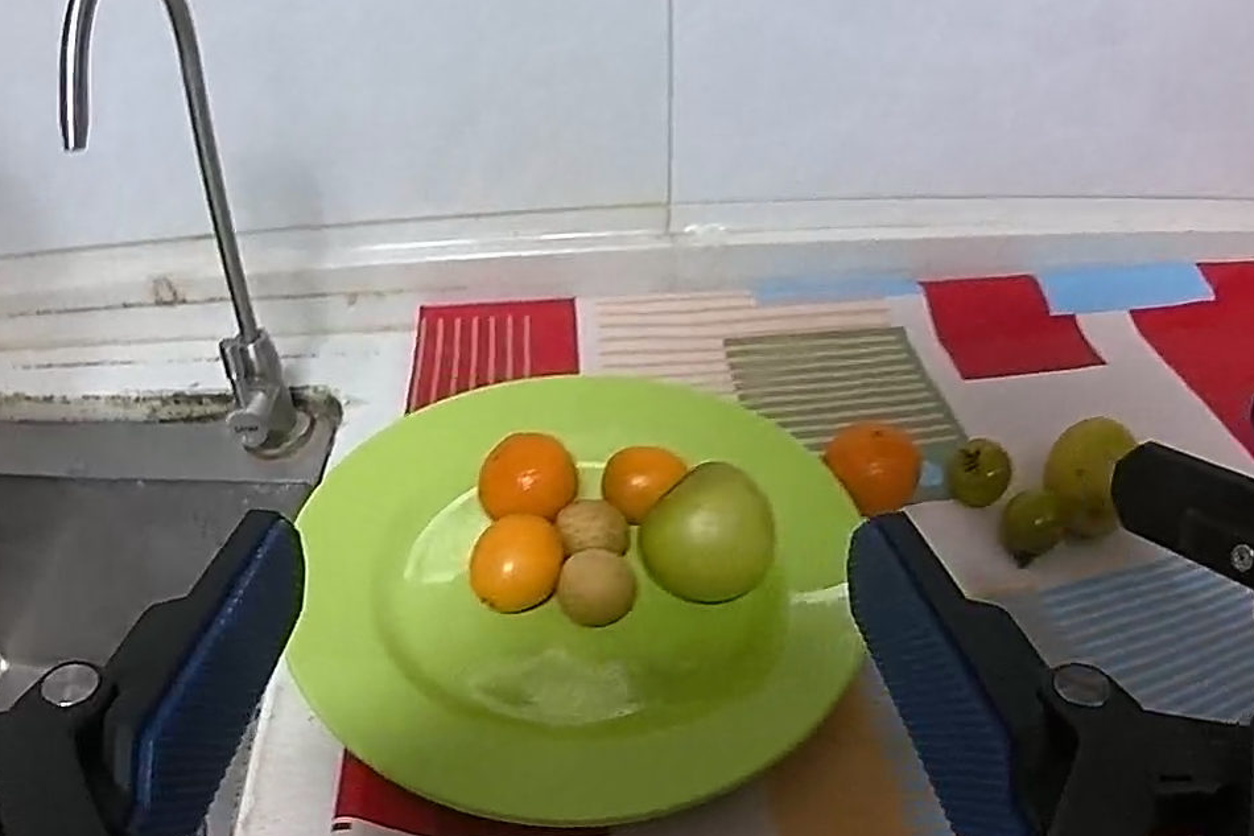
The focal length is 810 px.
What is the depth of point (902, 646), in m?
0.09
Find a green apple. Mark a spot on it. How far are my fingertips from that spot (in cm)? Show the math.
Where the fingertips would meet: pixel (573, 516), depth: about 13.1 cm
Green apple: pixel (706, 531), depth: about 26.5 cm
Ahead = object depth - fingertip depth = 26.5 - 13.1 = 13.4 cm
Right of the fingertips: about 4.5 cm
Down from the fingertips: about 4.2 cm
Total distance = sqrt(ahead^2 + right^2 + down^2) = sqrt(13.4^2 + 4.5^2 + 4.2^2) = 14.7 cm
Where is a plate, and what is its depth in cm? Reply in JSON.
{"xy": [452, 742], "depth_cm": 22.3}
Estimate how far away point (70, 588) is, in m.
0.32
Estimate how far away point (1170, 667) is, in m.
0.23
